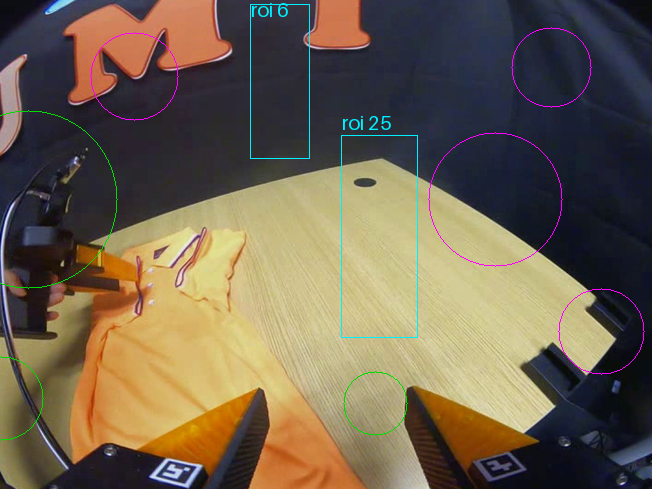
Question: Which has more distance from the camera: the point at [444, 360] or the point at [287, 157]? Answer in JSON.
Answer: {"value": "point at [287, 157]"}

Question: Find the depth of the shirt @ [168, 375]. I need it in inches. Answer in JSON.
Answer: {"value_in": 10.8}

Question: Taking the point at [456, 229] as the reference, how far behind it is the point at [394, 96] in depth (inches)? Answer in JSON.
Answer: {"value_in": 6.4}

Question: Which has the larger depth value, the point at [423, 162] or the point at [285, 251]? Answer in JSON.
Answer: {"value": "point at [423, 162]"}

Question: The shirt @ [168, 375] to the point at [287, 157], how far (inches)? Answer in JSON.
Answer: {"value_in": 23.3}

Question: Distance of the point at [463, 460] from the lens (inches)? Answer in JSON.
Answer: {"value_in": 2.5}

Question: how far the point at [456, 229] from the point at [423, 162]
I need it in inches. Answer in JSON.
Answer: {"value_in": 17.0}

